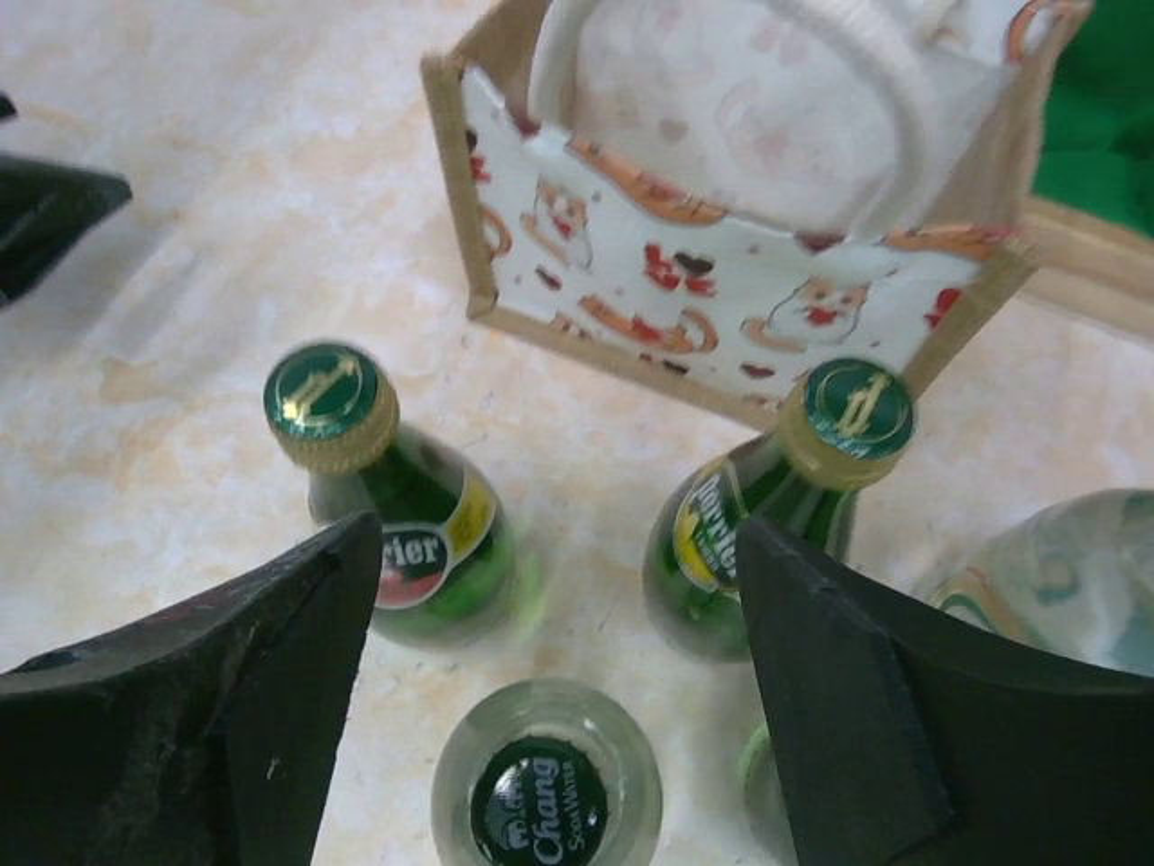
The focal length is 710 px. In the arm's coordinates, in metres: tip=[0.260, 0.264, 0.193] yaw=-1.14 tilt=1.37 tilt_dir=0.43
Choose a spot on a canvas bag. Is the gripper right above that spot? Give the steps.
Canvas bag: at (722, 289)
Spot straight below the gripper: (565, 681)
Gap right in the image ≈ 0.060 m
Gap up in the image ≈ 0.124 m
Image right, in the arm's axes = (cos(yaw), sin(yaw)) = (cos(-1.14), sin(-1.14)) = (0.418, -0.909)
Image up, in the arm's axes = (-sin(yaw), cos(yaw)) = (0.909, 0.418)
Move = gap right × image right + gap up × image up = 0.060 × (0.418, -0.909) + 0.124 × (0.909, 0.418) = (0.138, -0.003) m
Target = tip + move = (0.260, 0.264) + (0.138, -0.003) = (0.398, 0.261) m
Distance to move = √(0.138² + (-0.003)²) = 0.138 m
Lined up (within 0.02 m)? 0.138 ≥ 0.02, so no
